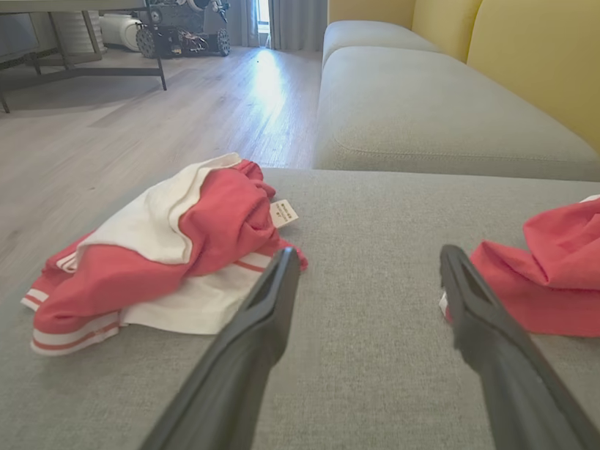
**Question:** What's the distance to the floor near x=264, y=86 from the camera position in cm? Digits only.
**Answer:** 233

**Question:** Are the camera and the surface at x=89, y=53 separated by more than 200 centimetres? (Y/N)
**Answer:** Y.

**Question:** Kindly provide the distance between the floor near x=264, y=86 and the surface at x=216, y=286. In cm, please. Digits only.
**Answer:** 227

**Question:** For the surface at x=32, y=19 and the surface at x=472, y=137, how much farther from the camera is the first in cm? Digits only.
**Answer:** 176

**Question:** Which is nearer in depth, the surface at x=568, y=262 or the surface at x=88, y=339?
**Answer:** surface at x=568, y=262

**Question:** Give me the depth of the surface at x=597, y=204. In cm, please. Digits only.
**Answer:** 26

